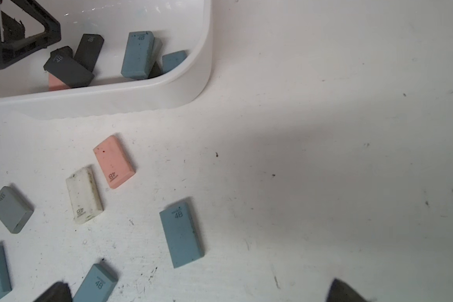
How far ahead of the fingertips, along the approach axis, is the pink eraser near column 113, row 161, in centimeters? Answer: 15.7
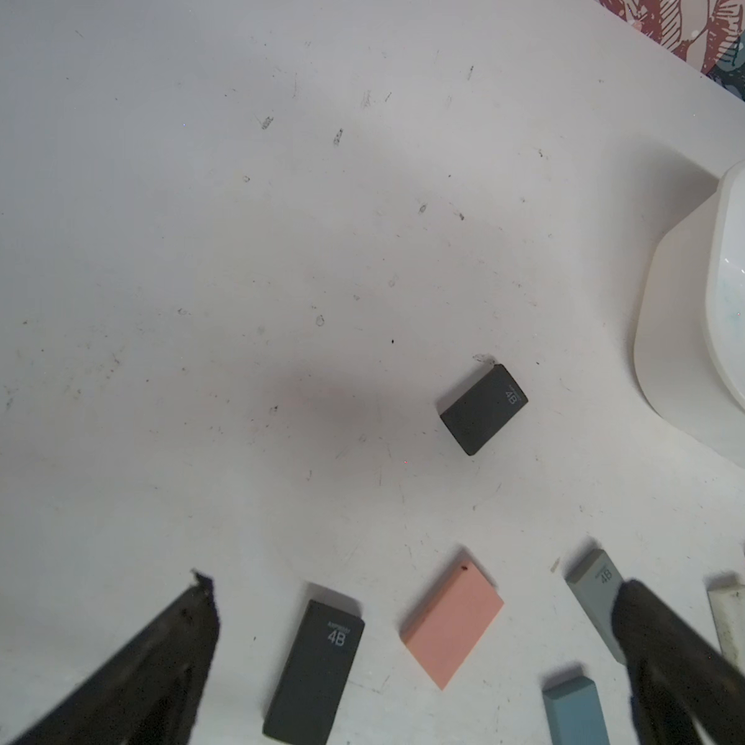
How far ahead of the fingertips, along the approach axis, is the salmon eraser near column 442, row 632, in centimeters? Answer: 5.2
